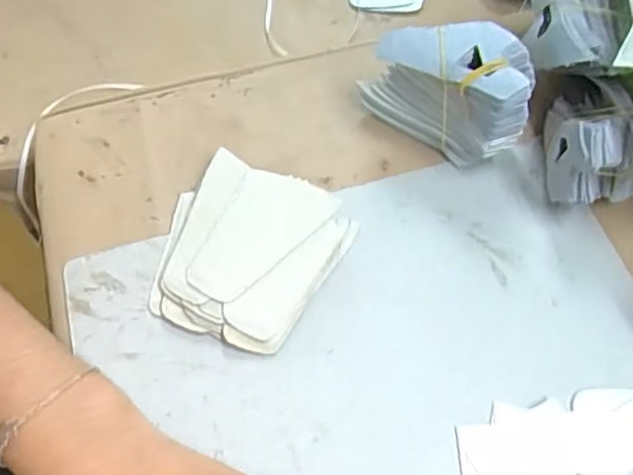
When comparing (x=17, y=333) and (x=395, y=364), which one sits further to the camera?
(x=395, y=364)

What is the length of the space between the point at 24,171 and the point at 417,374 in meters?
0.30

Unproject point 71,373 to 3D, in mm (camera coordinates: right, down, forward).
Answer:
(-107, 59, 286)

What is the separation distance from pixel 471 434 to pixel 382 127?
198 mm

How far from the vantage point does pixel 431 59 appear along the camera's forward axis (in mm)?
358

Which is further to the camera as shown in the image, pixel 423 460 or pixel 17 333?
pixel 423 460

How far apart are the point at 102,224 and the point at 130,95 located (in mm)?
96

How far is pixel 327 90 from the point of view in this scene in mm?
435

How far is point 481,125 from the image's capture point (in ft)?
1.20

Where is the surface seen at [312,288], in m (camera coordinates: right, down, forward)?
(-0.002, 0.028, 0.360)

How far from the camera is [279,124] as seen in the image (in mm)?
421

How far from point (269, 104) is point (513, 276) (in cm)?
18.9

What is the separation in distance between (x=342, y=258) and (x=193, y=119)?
0.14 metres

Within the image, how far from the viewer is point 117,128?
1.376 feet

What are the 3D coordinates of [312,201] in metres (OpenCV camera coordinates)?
(-0.002, -0.020, 0.373)

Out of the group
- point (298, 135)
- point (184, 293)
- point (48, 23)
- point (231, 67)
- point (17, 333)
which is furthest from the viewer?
point (48, 23)

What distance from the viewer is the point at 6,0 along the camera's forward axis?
0.52 meters

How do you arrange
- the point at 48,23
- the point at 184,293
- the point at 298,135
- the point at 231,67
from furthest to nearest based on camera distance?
the point at 48,23
the point at 231,67
the point at 298,135
the point at 184,293

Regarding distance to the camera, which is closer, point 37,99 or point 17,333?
point 17,333

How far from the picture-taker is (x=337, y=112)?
427 millimetres

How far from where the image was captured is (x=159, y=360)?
346 mm

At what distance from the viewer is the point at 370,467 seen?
1.045 ft

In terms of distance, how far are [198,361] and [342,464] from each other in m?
0.09
